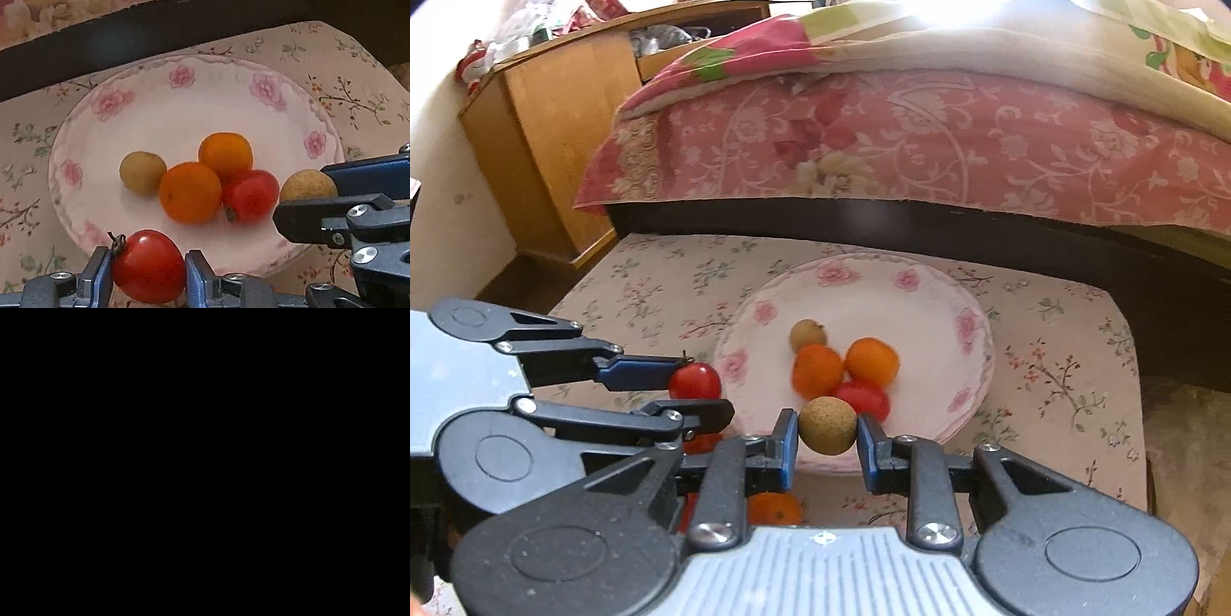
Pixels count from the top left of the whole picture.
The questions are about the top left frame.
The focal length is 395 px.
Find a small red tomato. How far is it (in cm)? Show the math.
Location: (148, 264)
Opposite edges: (149, 230), (149, 304)
Apparent size = 304 - 230 = 74 px
Physical size: about 2.9 cm
Depth = focal length * physical size / apparent size = 395 * 2.9 / 74 = 15.5 cm
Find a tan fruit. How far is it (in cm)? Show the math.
Location: (142, 171)
Opposite edges: (132, 193), (148, 152)
Apparent size = sqrt((148 - 132)^2 + (193 - 152)^2) = 44 px
Physical size: about 2.7 cm
Depth = focal length * physical size / apparent size = 395 * 2.7 / 44 = 24.2 cm
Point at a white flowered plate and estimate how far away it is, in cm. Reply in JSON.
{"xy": [263, 91], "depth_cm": 27.9}
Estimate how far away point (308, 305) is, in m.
0.094
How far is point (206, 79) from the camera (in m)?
0.295
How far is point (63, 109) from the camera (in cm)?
32.2
